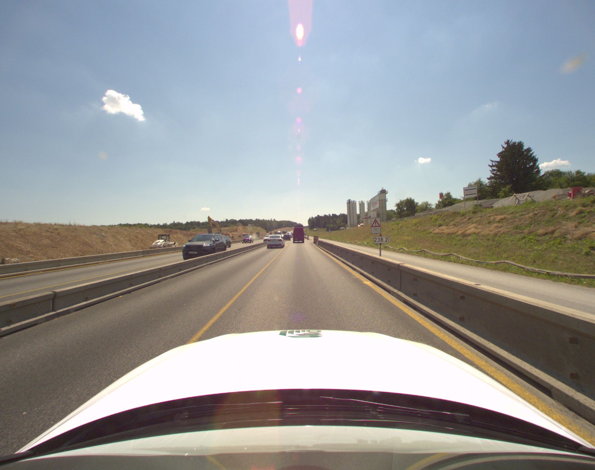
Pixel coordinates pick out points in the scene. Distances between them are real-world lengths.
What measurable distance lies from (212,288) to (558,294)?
28.8 feet

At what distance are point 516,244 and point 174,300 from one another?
705 inches

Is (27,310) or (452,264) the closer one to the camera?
(27,310)

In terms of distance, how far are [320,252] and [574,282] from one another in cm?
1471

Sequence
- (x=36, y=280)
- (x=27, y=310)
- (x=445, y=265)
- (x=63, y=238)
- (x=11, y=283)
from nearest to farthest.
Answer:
1. (x=27, y=310)
2. (x=11, y=283)
3. (x=36, y=280)
4. (x=445, y=265)
5. (x=63, y=238)

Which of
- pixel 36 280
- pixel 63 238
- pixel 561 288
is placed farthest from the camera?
pixel 63 238

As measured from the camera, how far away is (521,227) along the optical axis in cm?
1700

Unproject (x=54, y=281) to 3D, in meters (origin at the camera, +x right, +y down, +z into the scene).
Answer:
(-8.59, 1.62, 9.10)

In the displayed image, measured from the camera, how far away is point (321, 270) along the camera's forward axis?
10.6 meters

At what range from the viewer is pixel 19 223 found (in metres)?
39.8

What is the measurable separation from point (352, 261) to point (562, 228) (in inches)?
484

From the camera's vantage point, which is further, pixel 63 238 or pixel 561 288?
pixel 63 238

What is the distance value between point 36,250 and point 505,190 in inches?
4044

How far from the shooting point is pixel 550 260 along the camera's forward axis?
1185 centimetres

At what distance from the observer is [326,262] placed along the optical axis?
13680 mm

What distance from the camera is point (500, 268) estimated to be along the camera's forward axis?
1089cm

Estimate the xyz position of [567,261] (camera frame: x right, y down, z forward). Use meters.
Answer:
(11.79, 1.12, 11.30)

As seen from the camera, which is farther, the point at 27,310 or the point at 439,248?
the point at 439,248

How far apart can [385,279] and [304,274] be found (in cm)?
326

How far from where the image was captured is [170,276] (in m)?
9.32

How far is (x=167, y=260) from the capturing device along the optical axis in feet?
54.1

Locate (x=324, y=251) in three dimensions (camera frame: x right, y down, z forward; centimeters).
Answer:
(225, 138, 2193)

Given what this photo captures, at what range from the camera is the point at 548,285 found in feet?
23.8
